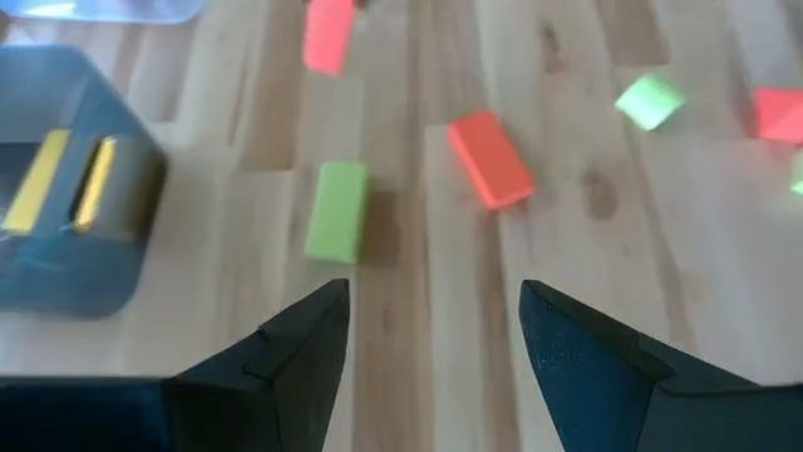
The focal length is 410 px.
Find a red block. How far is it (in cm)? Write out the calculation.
Pixel: (779, 102)
Edge pixels: (778, 89), (778, 141)
Apparent span = 141 - 89 = 52 px
Actual span ≈ 3.2 cm
Depth = focal length × actual span / apparent span = 410 × 3.2 / 52 = 25.2 cm
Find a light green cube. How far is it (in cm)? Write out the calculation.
Pixel: (339, 211)
Edge pixels: (330, 260), (344, 161)
Apparent span = √((344 - 330)² + (260 - 161)²) = 100 px
Actual span ≈ 6.3 cm
Depth = focal length × actual span / apparent span = 410 × 6.3 / 100 = 25.8 cm
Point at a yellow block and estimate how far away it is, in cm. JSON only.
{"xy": [104, 158], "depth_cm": 21.6}
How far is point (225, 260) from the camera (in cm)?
24.8
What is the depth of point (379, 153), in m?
0.269
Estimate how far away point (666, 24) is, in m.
0.294
